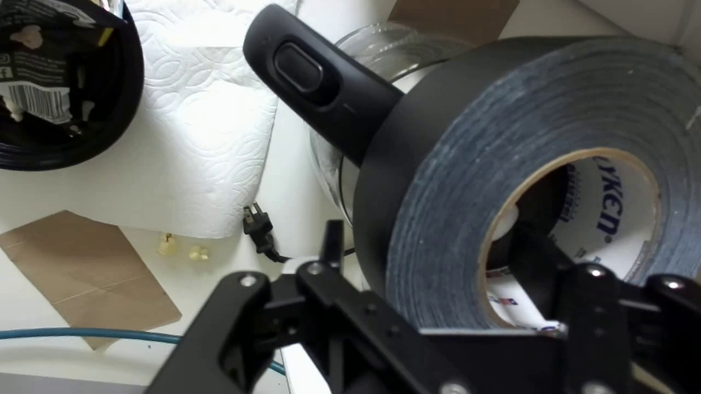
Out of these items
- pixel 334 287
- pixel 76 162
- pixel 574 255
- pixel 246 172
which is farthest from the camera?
pixel 246 172

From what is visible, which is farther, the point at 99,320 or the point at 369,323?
the point at 99,320

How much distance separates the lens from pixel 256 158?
393 mm

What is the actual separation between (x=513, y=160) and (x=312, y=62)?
97mm

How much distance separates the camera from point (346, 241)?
1.523 feet

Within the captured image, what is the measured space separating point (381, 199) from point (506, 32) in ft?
1.058

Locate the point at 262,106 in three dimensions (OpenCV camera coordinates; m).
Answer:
(-0.085, -0.086, 0.376)

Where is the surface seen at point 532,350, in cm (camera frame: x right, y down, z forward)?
(4.0, 3.4, 9.0)

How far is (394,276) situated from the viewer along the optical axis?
0.140 metres

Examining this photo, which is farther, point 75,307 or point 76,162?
point 75,307

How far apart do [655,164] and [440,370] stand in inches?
5.17

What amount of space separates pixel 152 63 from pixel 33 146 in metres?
0.114

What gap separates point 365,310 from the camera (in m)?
0.093

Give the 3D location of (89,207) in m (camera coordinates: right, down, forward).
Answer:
(-0.251, 0.008, 0.384)

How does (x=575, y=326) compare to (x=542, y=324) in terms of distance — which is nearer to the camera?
(x=575, y=326)

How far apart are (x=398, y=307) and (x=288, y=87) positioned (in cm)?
10.9

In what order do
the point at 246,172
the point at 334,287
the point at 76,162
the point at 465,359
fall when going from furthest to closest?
the point at 246,172, the point at 76,162, the point at 334,287, the point at 465,359

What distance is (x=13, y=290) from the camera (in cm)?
41.4

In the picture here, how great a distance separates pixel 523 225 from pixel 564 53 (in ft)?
0.207

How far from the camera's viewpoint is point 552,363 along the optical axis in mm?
86

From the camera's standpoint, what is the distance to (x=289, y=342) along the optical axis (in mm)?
117

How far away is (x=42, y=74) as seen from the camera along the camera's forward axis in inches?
11.16

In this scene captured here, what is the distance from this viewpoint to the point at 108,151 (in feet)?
1.204
